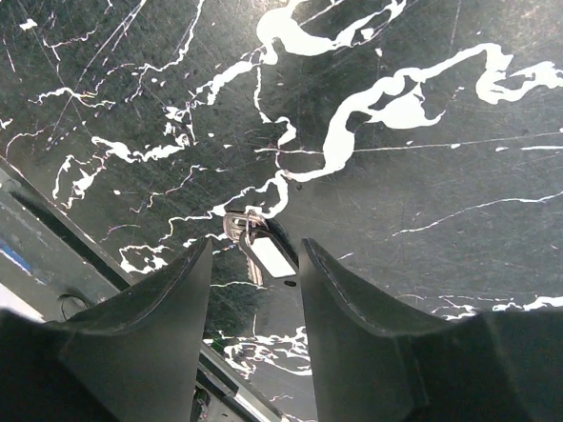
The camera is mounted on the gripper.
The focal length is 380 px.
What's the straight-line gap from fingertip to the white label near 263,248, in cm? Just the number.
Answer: 4.0
